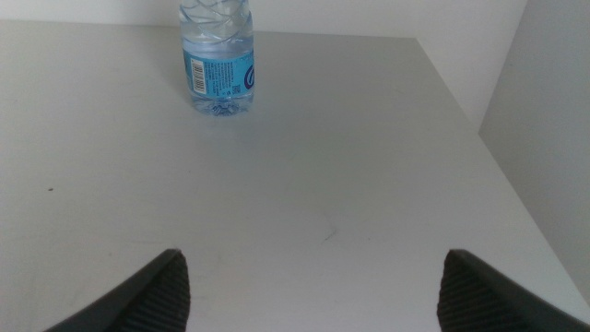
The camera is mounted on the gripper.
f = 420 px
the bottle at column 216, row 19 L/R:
left
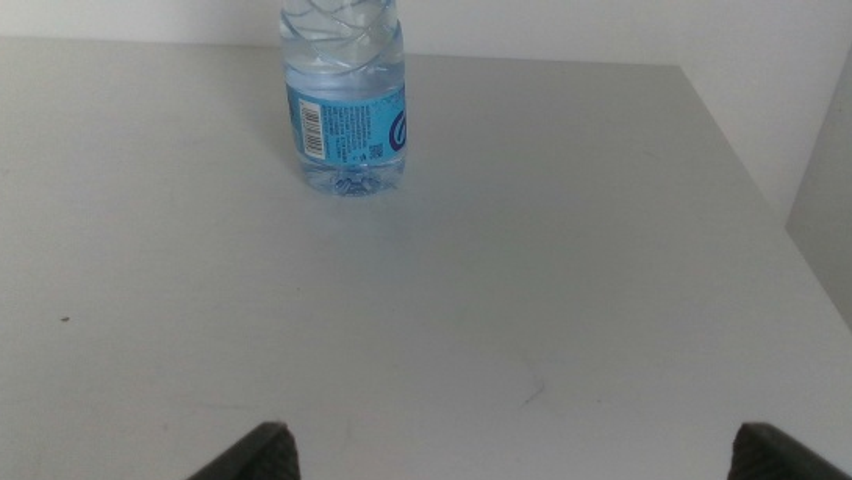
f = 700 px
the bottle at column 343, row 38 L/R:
left
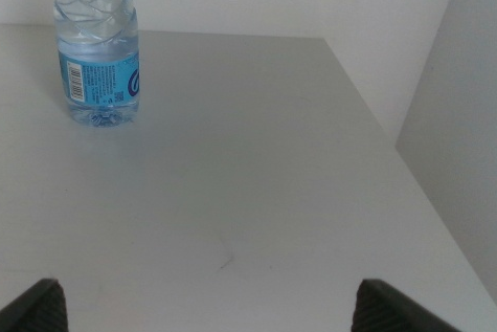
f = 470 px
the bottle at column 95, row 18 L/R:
left
